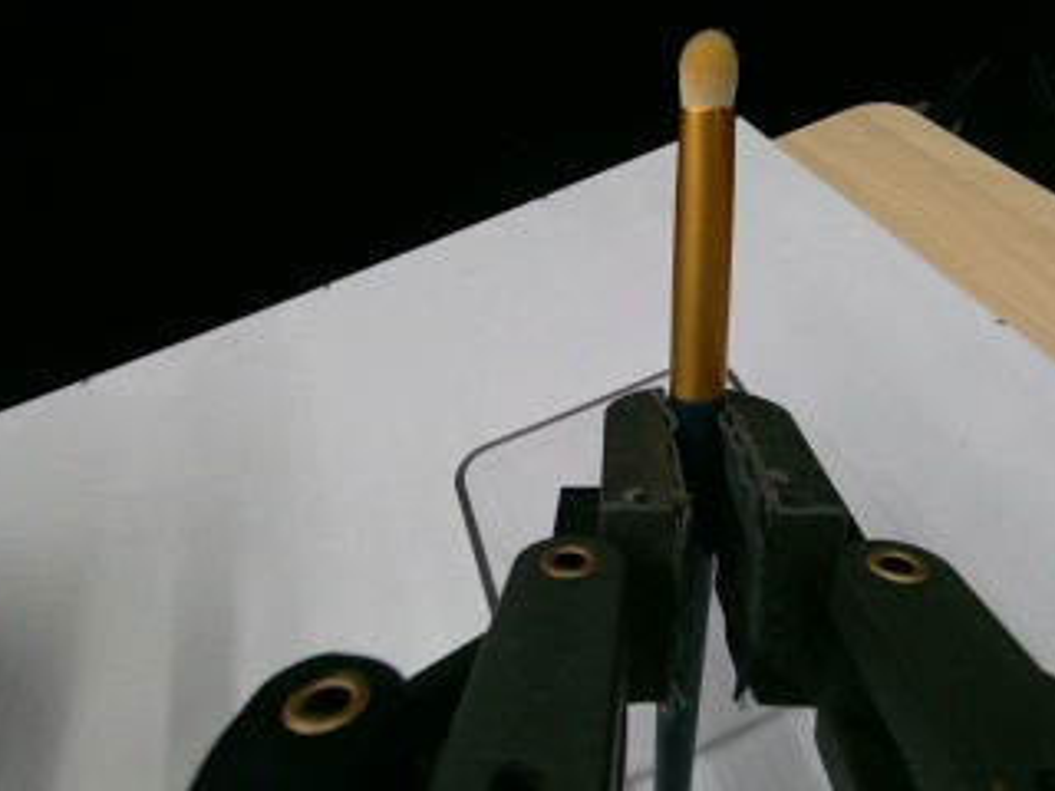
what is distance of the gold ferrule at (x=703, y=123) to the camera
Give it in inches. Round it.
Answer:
3 inches
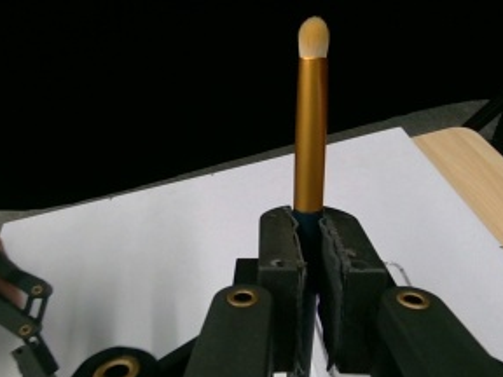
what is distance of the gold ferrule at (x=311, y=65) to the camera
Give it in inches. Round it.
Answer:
3 inches
